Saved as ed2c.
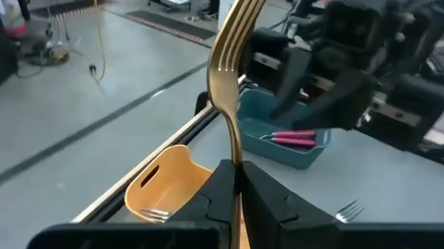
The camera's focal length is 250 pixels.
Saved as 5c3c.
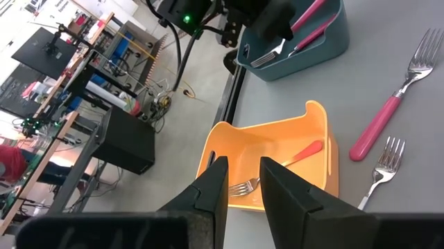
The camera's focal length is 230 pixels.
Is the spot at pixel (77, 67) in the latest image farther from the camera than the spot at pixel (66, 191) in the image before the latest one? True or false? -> true
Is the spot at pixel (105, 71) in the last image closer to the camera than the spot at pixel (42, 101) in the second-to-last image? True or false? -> false
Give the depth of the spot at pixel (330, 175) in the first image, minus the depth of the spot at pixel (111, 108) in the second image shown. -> -192.4 centimetres
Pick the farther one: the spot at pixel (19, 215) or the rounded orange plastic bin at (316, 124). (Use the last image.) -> the spot at pixel (19, 215)
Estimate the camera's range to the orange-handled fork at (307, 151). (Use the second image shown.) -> approx. 33.8 centimetres
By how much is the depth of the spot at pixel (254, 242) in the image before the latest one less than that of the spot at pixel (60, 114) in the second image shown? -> 262.2 centimetres
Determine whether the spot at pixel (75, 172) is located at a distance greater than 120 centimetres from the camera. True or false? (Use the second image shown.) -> true
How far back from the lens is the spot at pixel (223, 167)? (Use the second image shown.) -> approx. 9.0 centimetres
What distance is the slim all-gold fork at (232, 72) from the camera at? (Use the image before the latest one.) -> approx. 10.3 centimetres
